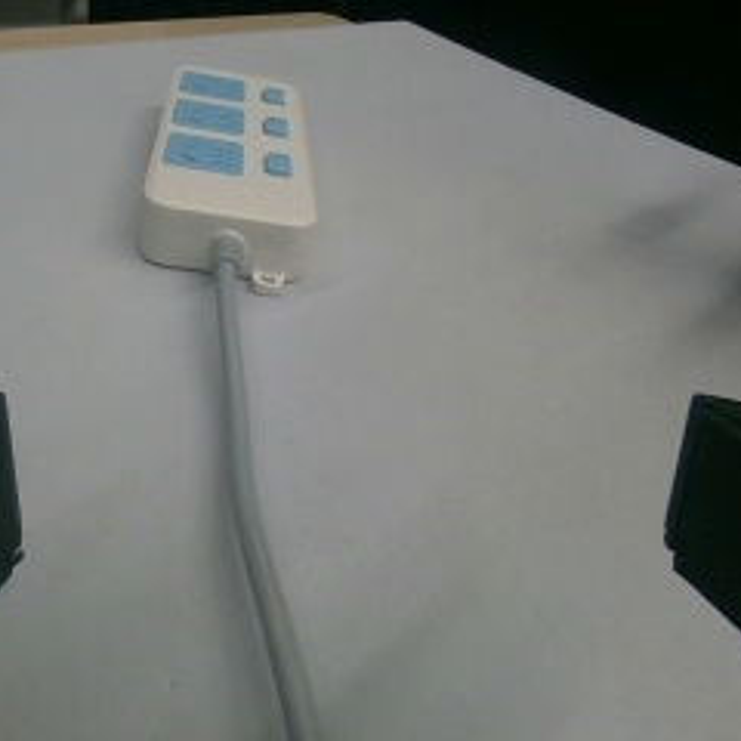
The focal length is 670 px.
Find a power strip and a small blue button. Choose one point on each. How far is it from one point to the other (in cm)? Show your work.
Power strip: pixel (230, 183), depth ~ 28.1 cm
Small blue button: pixel (279, 162), depth ~ 30.5 cm
Gap across the image ~ 2.6 cm
Depth gap = 30.5 - 28.1 = 2.4 cm
Distance = sqrt(gap across the image**2 + depth gap**2) = sqrt(2.6**2 + 2.4**2) = 3.5 cm
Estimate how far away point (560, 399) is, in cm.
26.4
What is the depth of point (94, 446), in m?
0.205
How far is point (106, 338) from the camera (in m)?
0.241
